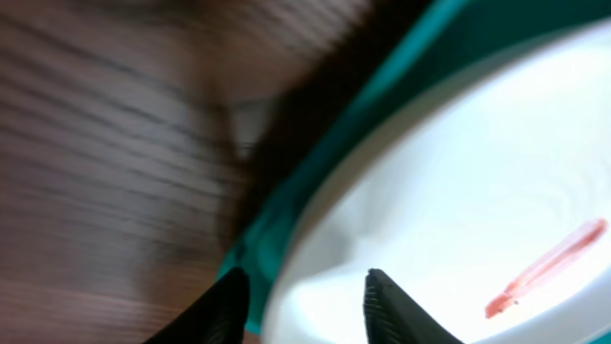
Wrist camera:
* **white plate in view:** Yes.
